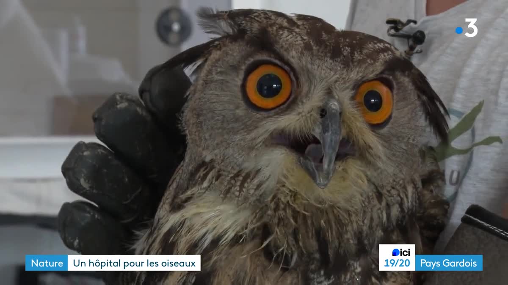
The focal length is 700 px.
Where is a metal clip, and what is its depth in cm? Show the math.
Pixel: (409, 38)
Endpoints: (388, 18), (421, 50)
Apparent span = sqrt((421 - 388)^2 + (50 - 18)^2) = 46 px
Real span: about 2.9 cm
Depth = focal length * real span / apparent span = 700 * 2.9 / 46 = 44.1 cm
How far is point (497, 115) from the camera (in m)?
0.391
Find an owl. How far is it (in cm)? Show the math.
Pixel: (299, 156)
Endpoints: (124, 283), (416, 70)
Apparent span = sqrt((416 - 124)^2 + (283 - 70)^2) = 361 px
Real span: about 18.7 cm
Depth = focal length * real span / apparent span = 700 * 18.7 / 361 = 36.3 cm
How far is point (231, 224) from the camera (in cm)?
36.4
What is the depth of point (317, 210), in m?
0.360
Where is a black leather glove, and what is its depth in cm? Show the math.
Pixel: (125, 166)
Endpoints: (82, 253), (175, 69)
Apparent span = sqrt((175 - 82)^2 + (253 - 69)^2) = 206 px
Real span: about 13.1 cm
Depth = focal length * real span / apparent span = 700 * 13.1 / 206 = 44.5 cm
